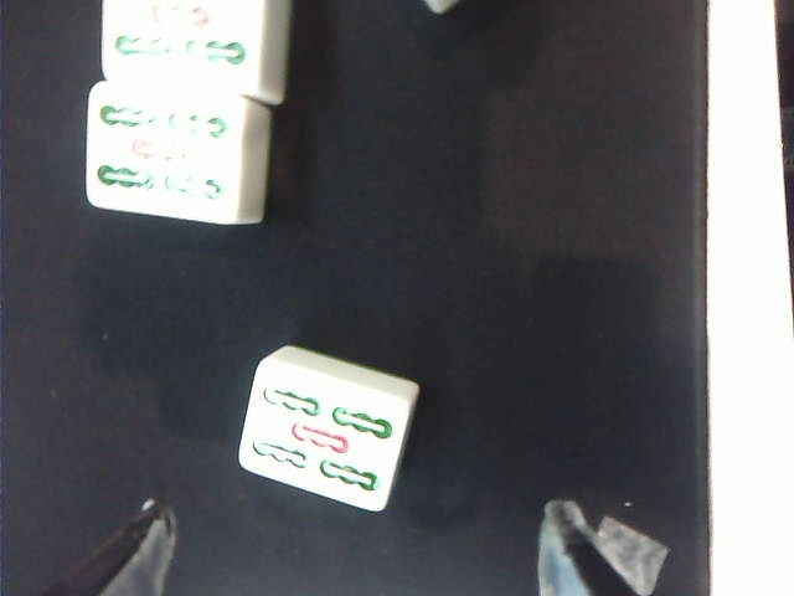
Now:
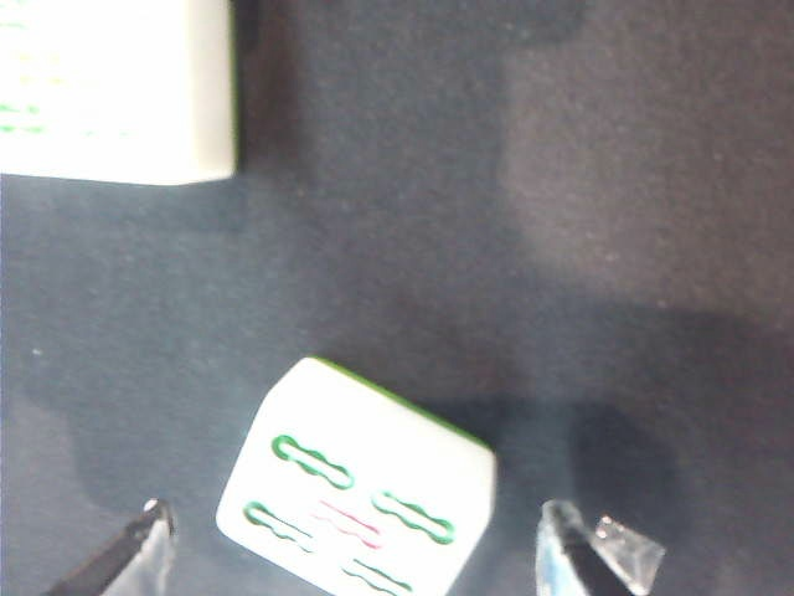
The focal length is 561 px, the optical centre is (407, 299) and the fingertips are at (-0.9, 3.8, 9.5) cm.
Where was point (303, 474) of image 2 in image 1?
[288, 411]
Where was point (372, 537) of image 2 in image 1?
[339, 444]
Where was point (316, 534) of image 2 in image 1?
[303, 452]
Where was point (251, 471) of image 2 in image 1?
[256, 419]
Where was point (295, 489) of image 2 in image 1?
[284, 423]
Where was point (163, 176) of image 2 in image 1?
[213, 219]
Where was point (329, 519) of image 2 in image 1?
[309, 439]
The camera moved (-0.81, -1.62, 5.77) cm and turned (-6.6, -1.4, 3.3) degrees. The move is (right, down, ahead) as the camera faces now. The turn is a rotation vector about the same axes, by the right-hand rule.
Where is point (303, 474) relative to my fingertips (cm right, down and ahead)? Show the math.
In image 1: (288, 411)
Lens distortion: small
Without the rotation = (288, 411) rotated by (6.6, 1.4, -3.3) degrees = (309, 351)
Parallax in y = 351 - 474 = -123 px
Pixels from centre = 351 - 299 = 52 px
Depth = (focal length * move down - pixels from centre * move ahead) / parallax = (561 * (-1.62) - 52 * 5.77) / (-123) = (-908.82 - 300.04) / (-123) = -1208.86 / (-123) = 9.8 cm
Right of the camera = (x - centre x) * depth / focal length = (303 - 407) * 9.8 / 561 = -1.8 cm
Down from the camera = (y - centre y) * depth / focal length = (474 - 299) * 9.8 / 561 = 3.1 cm
From the fingertips = (right, down, depth) - fingertips = (-1.8, 3.1, 9.8) - (-0.9, 3.8, 9.5) = (-0.9, -0.7, 0.3) cm
Between the fingers? maybe
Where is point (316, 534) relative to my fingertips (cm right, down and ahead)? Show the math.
In image 1: (303, 452)
Lens distortion: small
Without the rotation = (303, 452) rotated by (6.6, 1.4, -3.3) degrees = (326, 389)
Parallax in y = 389 - 534 = -145 px
Pixels from centre = 389 - 299 = 90 px
Depth = (focal length * move down - pixels from centre * move ahead) / parallax = (561 * (-1.62) - 90 * 5.77) / (-145) = (-908.82 - 519.3) / (-145) = -1428.12 / (-145) = 9.8 cm
Right of the camera = (x - centre x) * depth / focal length = (316 - 407) * 9.8 / 561 = -1.6 cm
Down from the camera = (y - centre y) * depth / focal length = (534 - 299) * 9.8 / 561 = 4.1 cm
From the fingertips = (right, down, depth) - fingertips = (-1.6, 4.1, 9.8) - (-0.9, 3.8, 9.5) = (-0.7, 0.3, 0.3) cm
Between the fingers? yes
